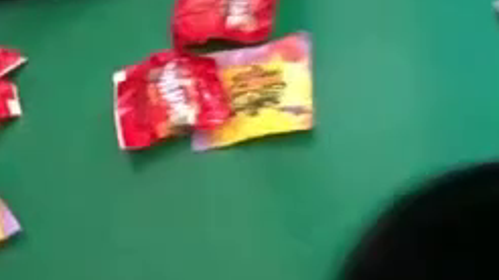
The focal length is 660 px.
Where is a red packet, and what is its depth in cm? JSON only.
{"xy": [224, 11], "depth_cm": 45.9}
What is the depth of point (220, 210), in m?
0.374
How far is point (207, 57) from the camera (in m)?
0.437
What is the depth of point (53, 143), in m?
0.415
